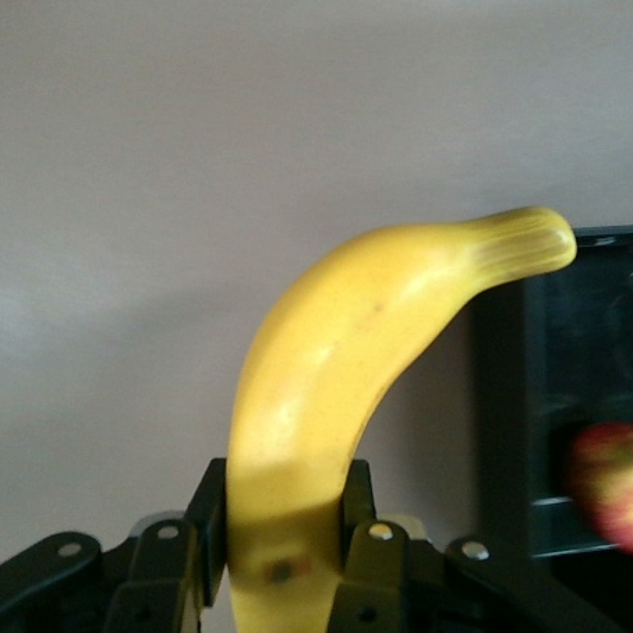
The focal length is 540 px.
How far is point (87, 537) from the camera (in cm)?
11.4
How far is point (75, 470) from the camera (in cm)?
34.3
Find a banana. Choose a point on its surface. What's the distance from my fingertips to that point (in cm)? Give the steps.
Where the fingertips would meet: pixel (287, 508), depth ~ 16.4 cm
Banana: pixel (339, 336), depth ~ 12.7 cm
Forward = object depth - fingertip depth = 12.7 - 16.4 = -3.7 cm
Right of the fingertips ~ 1.5 cm
Down from the fingertips ~ -5.5 cm
Total distance = sqrt(forward**2 + right**2 + down**2) = sqrt((-3.7)**2 + 1.5**2 + (-5.5)**2) = 6.8 cm
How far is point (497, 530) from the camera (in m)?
0.340
